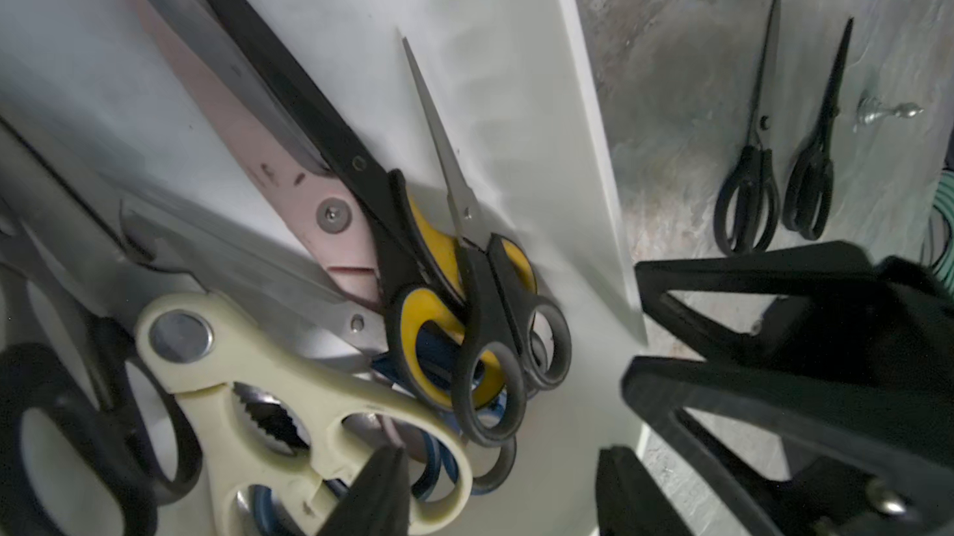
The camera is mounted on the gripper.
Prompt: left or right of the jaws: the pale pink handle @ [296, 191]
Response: Left

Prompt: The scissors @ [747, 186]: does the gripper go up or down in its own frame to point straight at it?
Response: Down

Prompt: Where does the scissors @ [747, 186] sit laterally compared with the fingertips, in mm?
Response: Right by 170mm

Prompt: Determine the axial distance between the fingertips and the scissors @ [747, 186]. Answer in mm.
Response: ~218mm

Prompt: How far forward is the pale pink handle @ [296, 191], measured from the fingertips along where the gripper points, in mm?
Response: ~67mm

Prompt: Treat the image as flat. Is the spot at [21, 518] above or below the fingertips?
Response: Below

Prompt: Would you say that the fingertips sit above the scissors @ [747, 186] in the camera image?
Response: No

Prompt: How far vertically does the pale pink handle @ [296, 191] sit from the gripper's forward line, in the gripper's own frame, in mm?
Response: Up by 32mm

